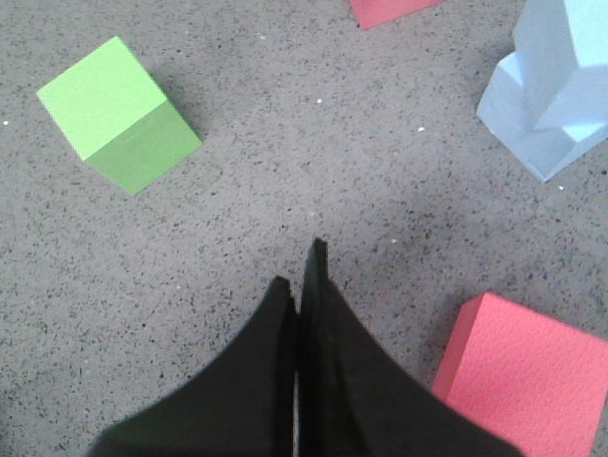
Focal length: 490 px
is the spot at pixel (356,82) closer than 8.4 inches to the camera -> no
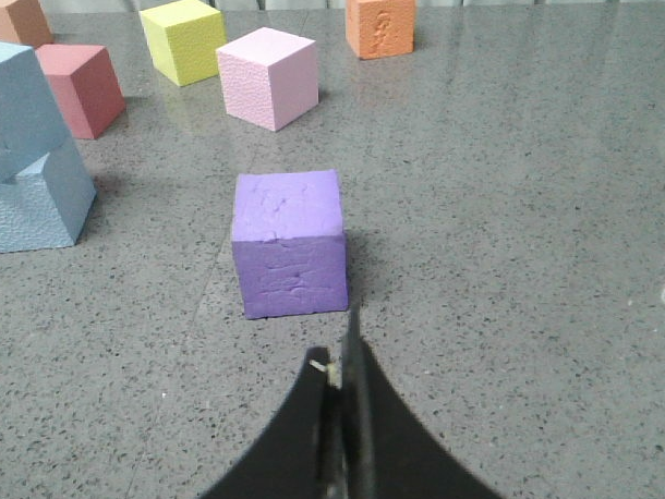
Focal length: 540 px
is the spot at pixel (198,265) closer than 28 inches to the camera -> yes
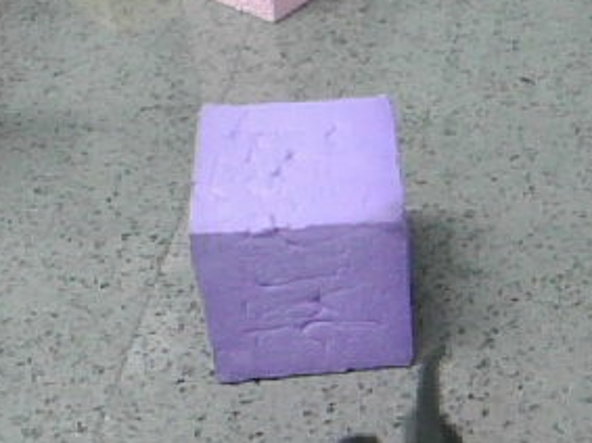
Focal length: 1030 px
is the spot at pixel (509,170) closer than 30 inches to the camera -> yes
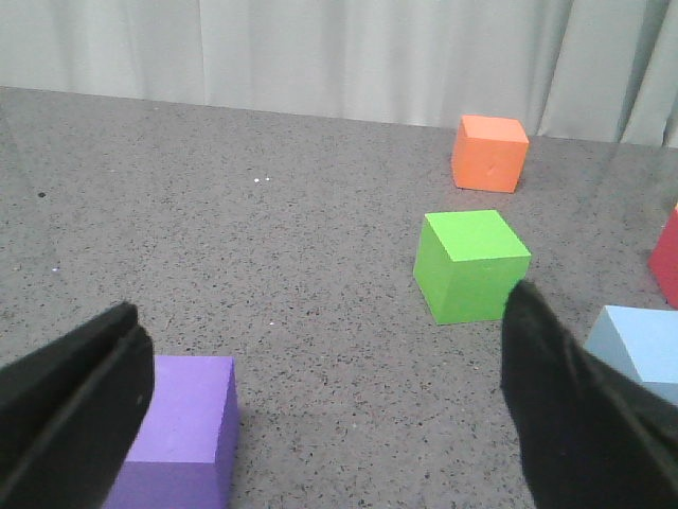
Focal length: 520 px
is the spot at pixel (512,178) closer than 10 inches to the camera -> no
